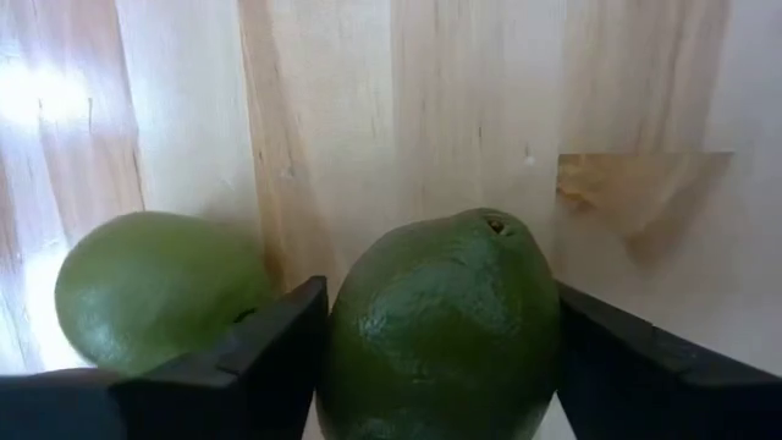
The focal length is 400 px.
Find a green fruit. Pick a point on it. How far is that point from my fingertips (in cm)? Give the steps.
Where the fingertips would meet: pixel (431, 292), depth ≈ 11.0 cm
Green fruit: pixel (441, 370), depth ≈ 7.6 cm
Forward = object depth - fingertip depth = 7.6 - 11.0 = -3.4 cm
Right of the fingertips ≈ -0.1 cm
Down from the fingertips ≈ 0.9 cm
Straight-line distance = √(forward² + right² + down²) = √((-3.4)² + (-0.1)² + 0.9²) = 3.5 cm
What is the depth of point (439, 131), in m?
0.11
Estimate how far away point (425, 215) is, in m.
0.12
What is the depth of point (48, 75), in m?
0.14
